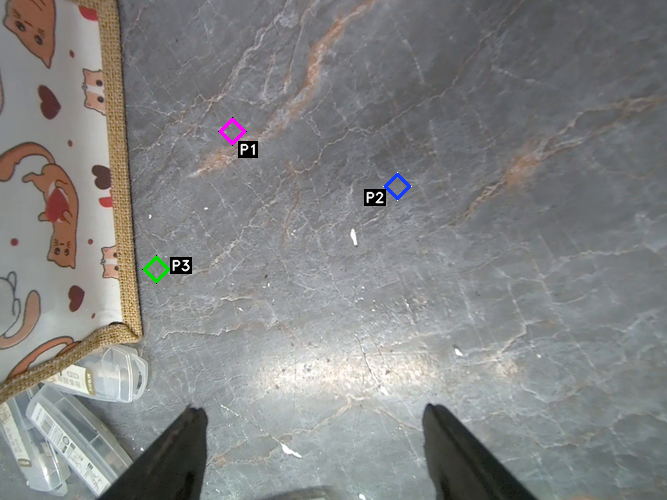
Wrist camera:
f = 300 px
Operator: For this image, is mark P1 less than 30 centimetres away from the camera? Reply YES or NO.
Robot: YES
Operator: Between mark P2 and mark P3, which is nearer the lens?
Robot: mark P2
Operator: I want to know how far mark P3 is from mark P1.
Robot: roughly 10.9 centimetres
